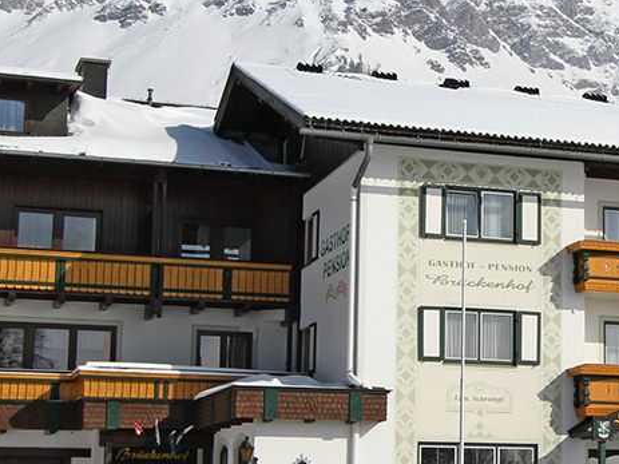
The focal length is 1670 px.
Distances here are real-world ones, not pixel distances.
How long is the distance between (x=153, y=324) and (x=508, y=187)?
35.5 ft

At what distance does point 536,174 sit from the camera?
1702 inches

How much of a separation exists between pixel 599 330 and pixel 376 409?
7.04m

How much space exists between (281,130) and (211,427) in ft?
34.8

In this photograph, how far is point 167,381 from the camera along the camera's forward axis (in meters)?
43.1

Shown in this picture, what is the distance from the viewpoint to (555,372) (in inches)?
1674

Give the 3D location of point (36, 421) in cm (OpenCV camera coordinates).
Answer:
(-681, 479, 4375)

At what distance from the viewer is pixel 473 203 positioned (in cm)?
4279

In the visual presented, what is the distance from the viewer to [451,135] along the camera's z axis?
137ft

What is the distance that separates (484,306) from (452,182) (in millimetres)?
3289

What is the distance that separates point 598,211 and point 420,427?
7.92 meters

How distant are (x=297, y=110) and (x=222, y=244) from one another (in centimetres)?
777

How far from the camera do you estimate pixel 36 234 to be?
153ft

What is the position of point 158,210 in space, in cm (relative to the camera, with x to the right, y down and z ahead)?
(-407, -60, 4666)

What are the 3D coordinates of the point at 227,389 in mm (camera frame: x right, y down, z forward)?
(-1898, 3751, 40528)

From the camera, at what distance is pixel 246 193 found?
158 feet

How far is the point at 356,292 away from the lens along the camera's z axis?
1641 inches

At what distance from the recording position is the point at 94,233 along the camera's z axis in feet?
155
